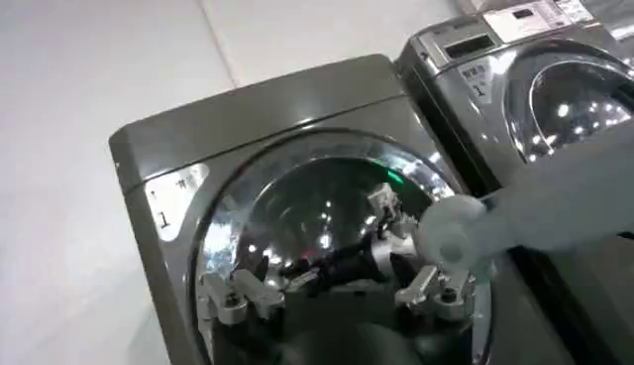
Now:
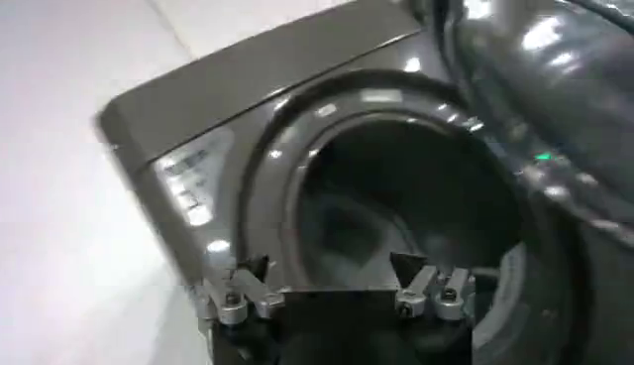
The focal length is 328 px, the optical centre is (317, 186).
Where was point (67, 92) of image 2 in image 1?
[115, 82]
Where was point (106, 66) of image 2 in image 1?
[150, 62]
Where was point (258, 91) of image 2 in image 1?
[239, 135]
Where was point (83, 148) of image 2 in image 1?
hidden
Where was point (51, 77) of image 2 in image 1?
[104, 67]
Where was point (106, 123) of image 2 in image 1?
[114, 144]
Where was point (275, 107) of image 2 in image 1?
[250, 152]
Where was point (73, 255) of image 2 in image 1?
[94, 225]
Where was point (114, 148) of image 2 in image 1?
[116, 165]
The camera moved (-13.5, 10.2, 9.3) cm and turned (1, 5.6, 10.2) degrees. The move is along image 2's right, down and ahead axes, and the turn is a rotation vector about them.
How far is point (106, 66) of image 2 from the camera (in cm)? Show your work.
Match in image 1: (150, 62)
Lens distortion: small
Without the rotation = (150, 62) rotated by (-1, -5.6, -10.2) degrees = (88, 97)
Disparity in y = 97 − 66 = 31 px
Pixels from centre = 97 − 186 = -89 px
Depth = (focal length × move down − pixels from centre × move ahead) ÷ disparity = (328 × 10.2 − (-89) × 9.3) ÷ 31 = (3345.6 − (-827.7)) ÷ 31 = 4173.3 ÷ 31 = 134.6 cm
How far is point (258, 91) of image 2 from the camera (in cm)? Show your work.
Match in image 1: (239, 135)
Lens distortion: small
Without the rotation = (239, 135) rotated by (-1, -5.6, -10.2) degrees = (197, 157)
Disparity in y = 157 − 91 = 66 px
Pixels from centre = 157 − 186 = -29 px
Depth = (focal length × move down − pixels from centre × move ahead) ÷ disparity = (328 × 10.2 − (-29) × 9.3) ÷ 66 = (3345.6 − (-269.7)) ÷ 66 = 3615.3 ÷ 66 = 54.8 cm
